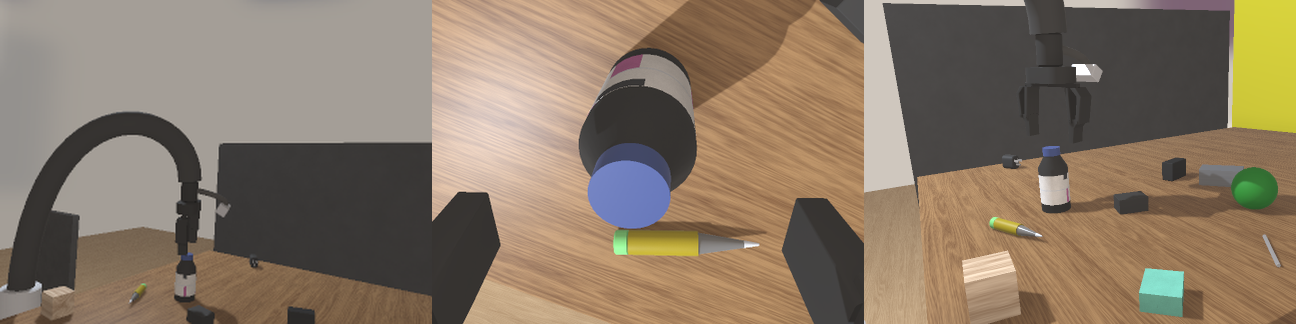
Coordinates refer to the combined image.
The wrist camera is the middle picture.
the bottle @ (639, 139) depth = 14.0 centimeters.
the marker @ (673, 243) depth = 27.0 centimeters.
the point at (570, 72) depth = 22.6 centimeters.
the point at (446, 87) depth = 23.7 centimeters.
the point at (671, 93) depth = 16.3 centimeters.
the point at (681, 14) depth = 20.6 centimeters.
